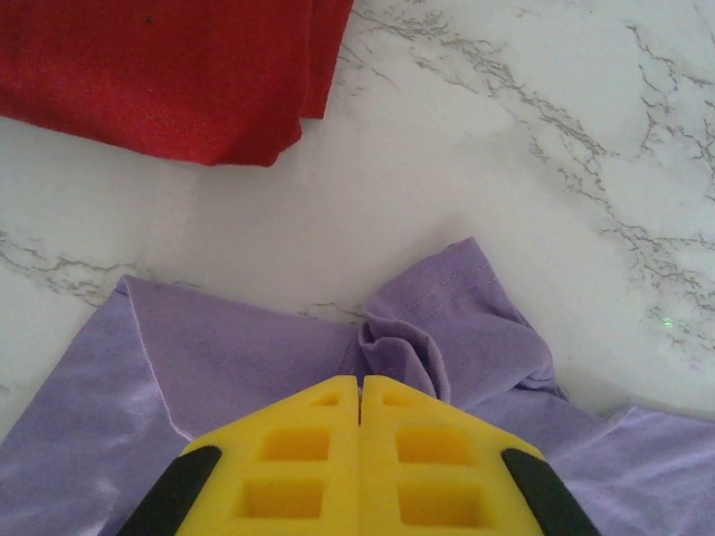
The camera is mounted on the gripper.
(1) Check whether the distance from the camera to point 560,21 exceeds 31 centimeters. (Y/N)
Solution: N
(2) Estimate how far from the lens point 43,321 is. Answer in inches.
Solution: 6.5 inches, roughly.
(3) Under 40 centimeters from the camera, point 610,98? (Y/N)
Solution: Y
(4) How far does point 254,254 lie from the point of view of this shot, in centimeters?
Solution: Its depth is about 17.3 centimeters.
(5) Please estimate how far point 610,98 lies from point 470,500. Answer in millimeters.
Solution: Around 191 millimeters.
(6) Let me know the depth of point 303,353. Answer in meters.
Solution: Roughly 0.178 meters from the viewpoint.
